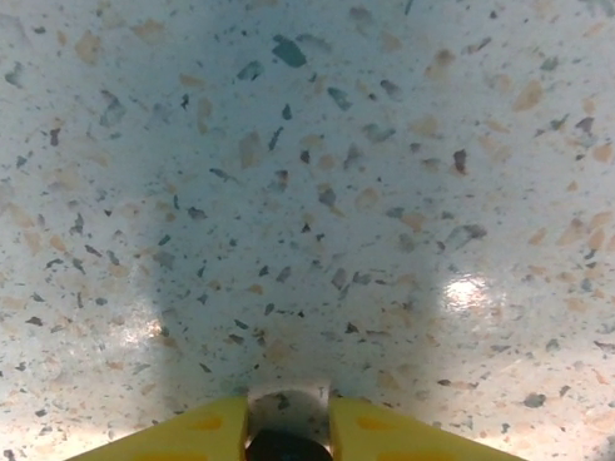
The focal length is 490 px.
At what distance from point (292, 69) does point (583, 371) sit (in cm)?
7.2

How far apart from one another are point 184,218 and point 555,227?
0.189 feet

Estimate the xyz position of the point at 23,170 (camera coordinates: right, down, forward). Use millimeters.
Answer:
(-44, -9, 74)

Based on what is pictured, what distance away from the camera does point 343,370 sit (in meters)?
0.088

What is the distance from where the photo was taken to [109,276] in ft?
0.264

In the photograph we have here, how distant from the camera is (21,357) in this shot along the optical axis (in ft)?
0.285

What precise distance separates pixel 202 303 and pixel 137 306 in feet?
0.038

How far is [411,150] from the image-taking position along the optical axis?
7.3 cm

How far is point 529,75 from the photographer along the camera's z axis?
0.226 feet

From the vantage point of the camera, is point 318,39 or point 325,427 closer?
point 318,39

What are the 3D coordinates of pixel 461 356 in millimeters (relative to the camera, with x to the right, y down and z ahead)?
(27, 22, 86)

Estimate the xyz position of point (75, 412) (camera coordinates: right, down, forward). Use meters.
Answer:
(-0.045, 0.035, 0.092)

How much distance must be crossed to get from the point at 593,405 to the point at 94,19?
10.4cm

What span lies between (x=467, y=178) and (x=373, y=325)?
0.029 m

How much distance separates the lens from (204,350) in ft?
0.282

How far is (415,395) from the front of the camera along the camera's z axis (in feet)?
0.293

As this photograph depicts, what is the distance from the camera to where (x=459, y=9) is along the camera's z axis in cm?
6.6

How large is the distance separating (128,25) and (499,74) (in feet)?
0.169

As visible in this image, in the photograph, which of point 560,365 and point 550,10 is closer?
point 550,10

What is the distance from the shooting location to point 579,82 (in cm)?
6.9
